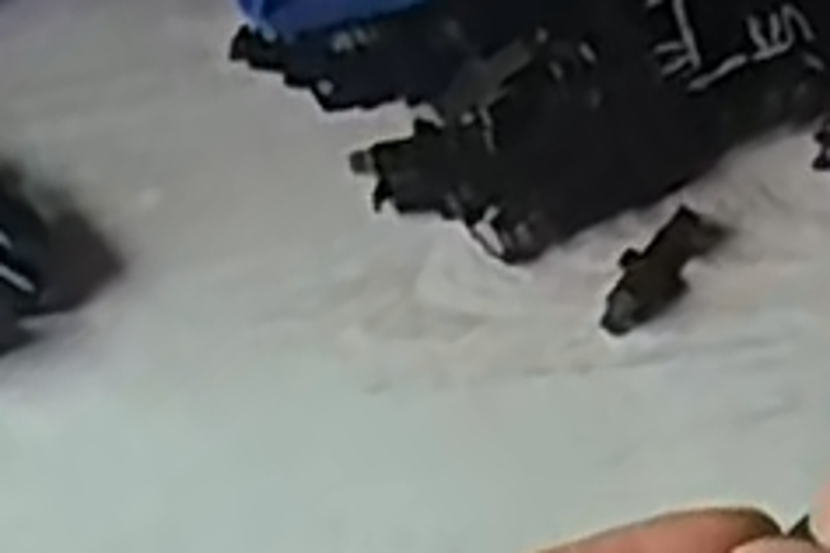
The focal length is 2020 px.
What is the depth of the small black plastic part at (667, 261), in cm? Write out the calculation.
Opposite edges: (601, 327), (711, 218)
True span ≈ 3.4 cm
Apparent span = √((711 - 601)² + (327 - 218)²) = 155 px
Distance from the camera = focal length · true span / apparent span = 2020 · 3.4 / 155 = 44.3 cm
